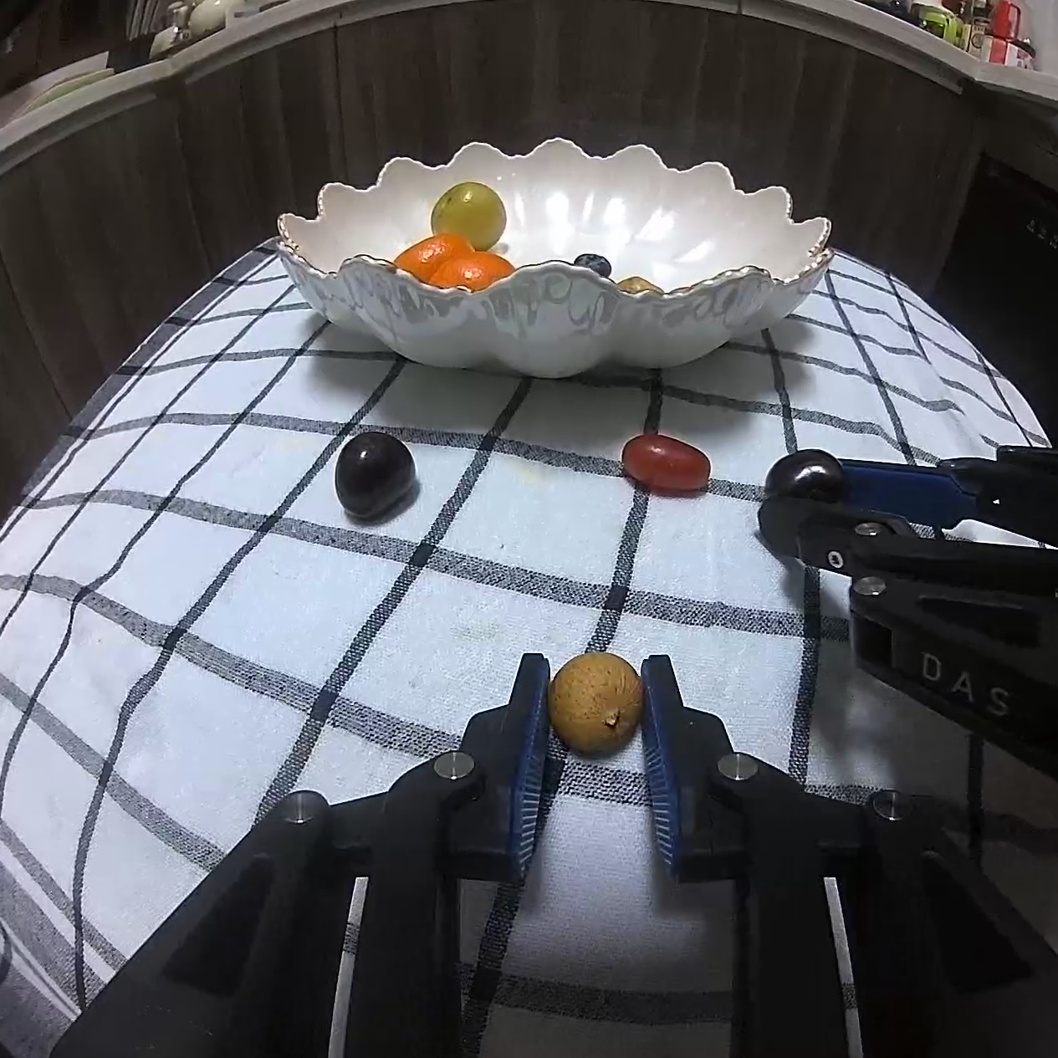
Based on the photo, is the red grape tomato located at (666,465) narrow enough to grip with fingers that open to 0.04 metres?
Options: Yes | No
Yes
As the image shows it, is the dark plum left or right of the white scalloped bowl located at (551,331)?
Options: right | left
right
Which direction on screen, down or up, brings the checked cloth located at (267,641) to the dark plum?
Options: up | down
up
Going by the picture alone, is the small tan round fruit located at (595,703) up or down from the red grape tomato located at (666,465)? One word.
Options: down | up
down
